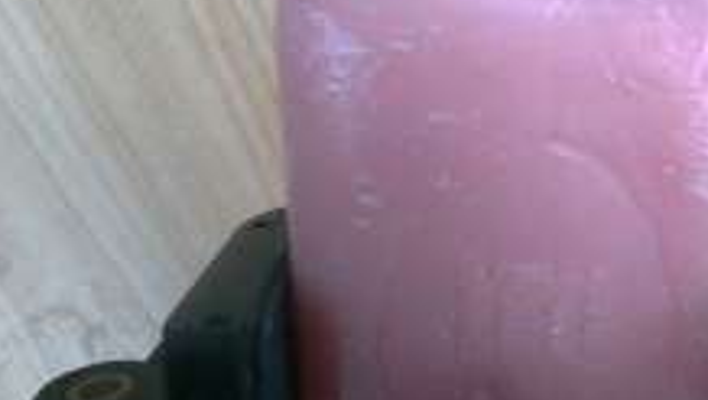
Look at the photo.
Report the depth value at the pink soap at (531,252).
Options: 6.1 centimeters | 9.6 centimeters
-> 6.1 centimeters
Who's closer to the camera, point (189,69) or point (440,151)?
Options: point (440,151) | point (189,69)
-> point (440,151)
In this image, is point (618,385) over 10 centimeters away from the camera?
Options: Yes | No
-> No
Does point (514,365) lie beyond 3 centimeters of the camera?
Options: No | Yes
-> Yes
